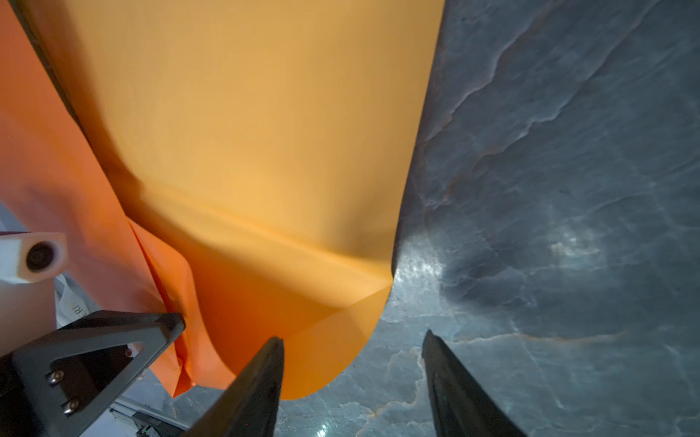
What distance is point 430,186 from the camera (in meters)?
0.099

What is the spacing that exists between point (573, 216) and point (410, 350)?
9.3cm

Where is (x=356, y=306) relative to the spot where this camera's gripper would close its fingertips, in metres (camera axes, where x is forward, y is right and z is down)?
(0.040, 0.003, -0.002)

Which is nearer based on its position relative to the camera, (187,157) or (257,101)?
(257,101)

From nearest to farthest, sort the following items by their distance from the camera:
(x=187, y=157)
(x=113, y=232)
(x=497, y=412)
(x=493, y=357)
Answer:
1. (x=497, y=412)
2. (x=493, y=357)
3. (x=187, y=157)
4. (x=113, y=232)

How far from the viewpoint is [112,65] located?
0.147m

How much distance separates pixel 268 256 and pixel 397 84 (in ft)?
0.357

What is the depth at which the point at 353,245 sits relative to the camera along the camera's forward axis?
0.394 feet

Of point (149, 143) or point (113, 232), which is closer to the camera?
point (149, 143)

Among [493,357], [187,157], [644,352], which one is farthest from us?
[187,157]

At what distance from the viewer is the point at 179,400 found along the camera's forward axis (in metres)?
0.332

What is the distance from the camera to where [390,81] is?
92 millimetres

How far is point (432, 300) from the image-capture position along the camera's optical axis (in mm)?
114

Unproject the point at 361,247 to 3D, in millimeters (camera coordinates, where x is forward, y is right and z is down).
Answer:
(119, 4, 17)

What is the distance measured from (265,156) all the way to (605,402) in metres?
0.170

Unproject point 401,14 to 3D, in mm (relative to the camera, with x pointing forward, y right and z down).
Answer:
(84, 17, -63)

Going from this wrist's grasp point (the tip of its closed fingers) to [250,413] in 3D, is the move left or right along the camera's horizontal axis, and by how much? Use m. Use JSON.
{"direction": "left", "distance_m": 0.027}

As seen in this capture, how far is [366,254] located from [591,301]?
8.5 cm

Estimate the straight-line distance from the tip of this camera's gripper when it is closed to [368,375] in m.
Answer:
0.070

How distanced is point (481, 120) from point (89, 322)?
28.8 cm

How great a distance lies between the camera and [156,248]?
0.181m

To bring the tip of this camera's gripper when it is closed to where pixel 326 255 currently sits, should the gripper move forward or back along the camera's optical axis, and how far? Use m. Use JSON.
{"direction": "forward", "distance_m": 0.033}

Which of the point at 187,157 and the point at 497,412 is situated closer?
the point at 497,412

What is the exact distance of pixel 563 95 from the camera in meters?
0.074

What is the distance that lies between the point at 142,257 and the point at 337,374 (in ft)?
0.559

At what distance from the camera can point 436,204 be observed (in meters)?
0.100

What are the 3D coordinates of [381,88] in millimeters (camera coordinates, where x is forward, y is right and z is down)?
(94, 11, -44)
